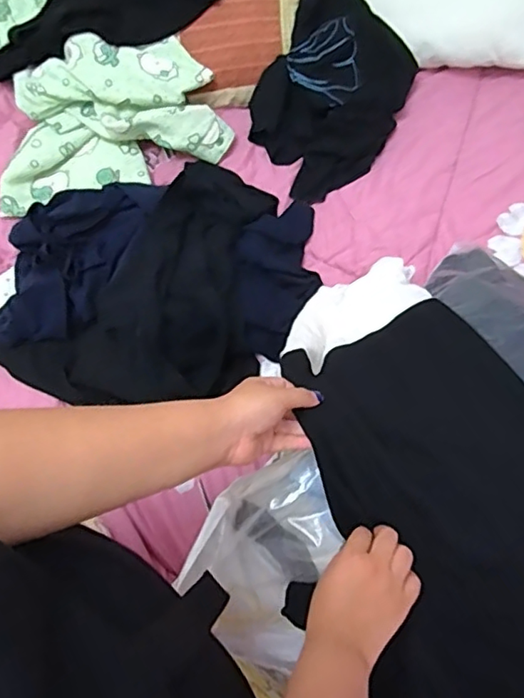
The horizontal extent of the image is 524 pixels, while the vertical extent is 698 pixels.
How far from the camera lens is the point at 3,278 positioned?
0.821 metres

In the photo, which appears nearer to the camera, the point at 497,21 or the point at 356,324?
the point at 356,324

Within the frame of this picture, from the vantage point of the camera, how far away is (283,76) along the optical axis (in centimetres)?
82.8

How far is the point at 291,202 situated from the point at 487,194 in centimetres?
29.9

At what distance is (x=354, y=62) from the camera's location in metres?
0.827

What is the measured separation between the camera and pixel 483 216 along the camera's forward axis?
0.815 metres

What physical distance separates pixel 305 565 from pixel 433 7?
80.8 centimetres

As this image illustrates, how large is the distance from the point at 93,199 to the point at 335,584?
1.816 ft

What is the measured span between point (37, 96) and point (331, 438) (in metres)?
0.686

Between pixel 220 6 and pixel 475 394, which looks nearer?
pixel 475 394

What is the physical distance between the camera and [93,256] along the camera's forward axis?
2.453 ft

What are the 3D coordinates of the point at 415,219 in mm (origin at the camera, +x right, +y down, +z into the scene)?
(231, -195, 825)

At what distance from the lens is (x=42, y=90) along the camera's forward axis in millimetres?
860

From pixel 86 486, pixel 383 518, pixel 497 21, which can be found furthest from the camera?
pixel 497 21

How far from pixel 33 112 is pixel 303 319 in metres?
0.526

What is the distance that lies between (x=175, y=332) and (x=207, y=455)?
265 millimetres

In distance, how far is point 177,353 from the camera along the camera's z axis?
698 millimetres

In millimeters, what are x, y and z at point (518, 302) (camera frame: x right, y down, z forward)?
(327, -59, 689)

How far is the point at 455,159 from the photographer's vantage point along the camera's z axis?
85.2cm

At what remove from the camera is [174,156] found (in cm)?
88.0

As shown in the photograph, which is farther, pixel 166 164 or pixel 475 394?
pixel 166 164

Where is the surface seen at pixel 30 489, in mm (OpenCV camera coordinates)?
(-138, 85, 366)

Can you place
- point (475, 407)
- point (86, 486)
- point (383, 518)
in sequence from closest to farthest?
point (86, 486), point (383, 518), point (475, 407)
